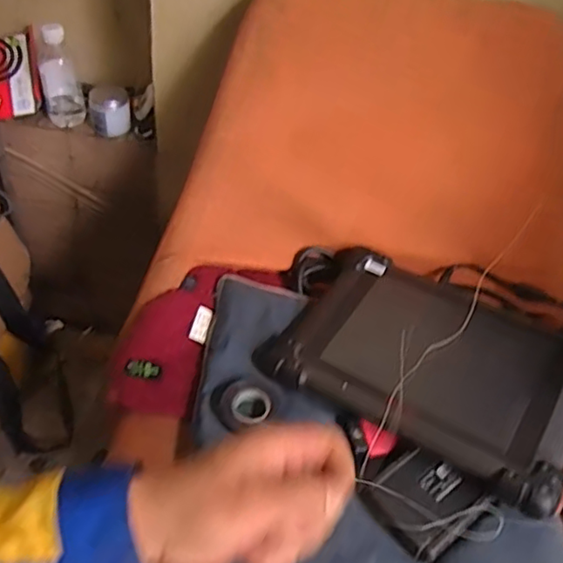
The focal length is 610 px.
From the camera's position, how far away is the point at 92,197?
3.417 feet

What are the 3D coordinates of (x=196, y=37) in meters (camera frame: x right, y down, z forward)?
(-0.118, -0.335, 0.829)

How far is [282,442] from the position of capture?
394mm

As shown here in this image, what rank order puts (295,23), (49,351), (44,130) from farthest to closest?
(49,351) → (44,130) → (295,23)

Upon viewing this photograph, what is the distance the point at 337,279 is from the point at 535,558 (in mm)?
342

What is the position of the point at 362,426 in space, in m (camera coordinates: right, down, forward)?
(0.081, 0.147, 0.621)

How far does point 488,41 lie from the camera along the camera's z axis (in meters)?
0.674

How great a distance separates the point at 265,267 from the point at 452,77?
0.307 meters

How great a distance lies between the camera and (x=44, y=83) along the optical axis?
35.44 inches

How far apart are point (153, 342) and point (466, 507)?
1.168ft

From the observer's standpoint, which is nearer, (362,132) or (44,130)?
(362,132)

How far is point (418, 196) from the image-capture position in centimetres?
74.0

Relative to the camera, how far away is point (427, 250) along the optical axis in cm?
75.0

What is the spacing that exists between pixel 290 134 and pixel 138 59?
0.402 metres

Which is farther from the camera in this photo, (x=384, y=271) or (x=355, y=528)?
(x=384, y=271)

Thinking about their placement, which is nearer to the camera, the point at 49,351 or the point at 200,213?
the point at 200,213

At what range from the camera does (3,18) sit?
0.940m

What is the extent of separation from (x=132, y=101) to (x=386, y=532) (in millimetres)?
739

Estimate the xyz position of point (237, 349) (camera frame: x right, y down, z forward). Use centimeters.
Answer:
(-5.0, 7.6, 67.2)

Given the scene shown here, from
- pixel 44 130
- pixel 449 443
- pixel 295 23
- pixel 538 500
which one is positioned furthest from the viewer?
pixel 44 130

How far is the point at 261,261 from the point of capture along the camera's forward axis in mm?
755

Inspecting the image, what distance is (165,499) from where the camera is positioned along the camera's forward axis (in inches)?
14.18

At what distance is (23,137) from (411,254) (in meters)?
0.633
